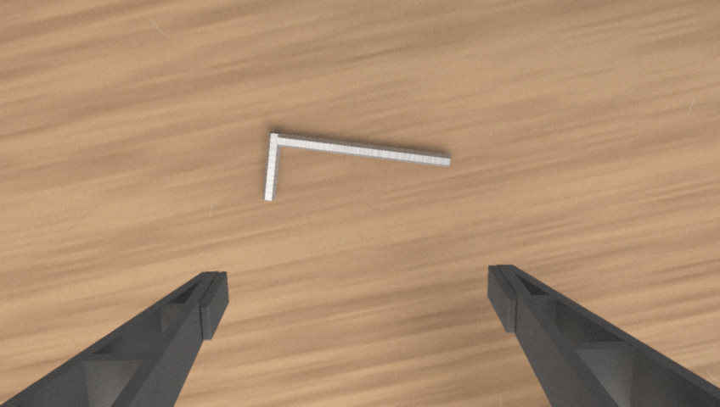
**Question:** The surface at (476, 125) is how far from the camera? Spell it out.
**Answer:** Twenty-five centimetres.

**Question:** Work out how far the surface at (306, 206) is from the camera's viewpoint. Spell it out.
**Answer:** Twenty-six centimetres.

**Question:** How far is the hex key at pixel (339, 148) from me, looking through this camera? Spell it out.
**Answer:** Twenty-five centimetres.

**Question:** Depth of the surface at (603, 29) from the viewer? Spell it out.
**Answer:** Twenty-four centimetres.

